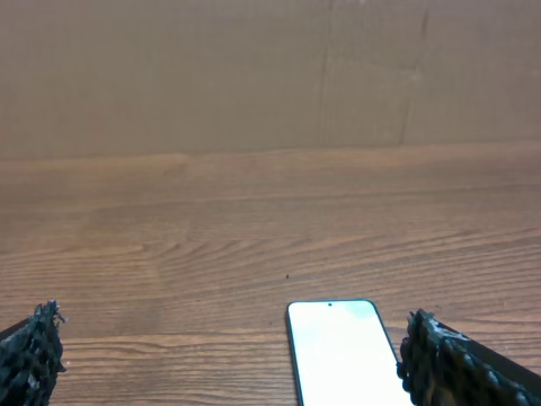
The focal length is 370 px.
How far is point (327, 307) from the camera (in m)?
0.309
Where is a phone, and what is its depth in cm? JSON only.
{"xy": [344, 356], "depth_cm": 26.8}
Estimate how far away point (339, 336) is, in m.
0.283
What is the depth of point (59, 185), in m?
0.533
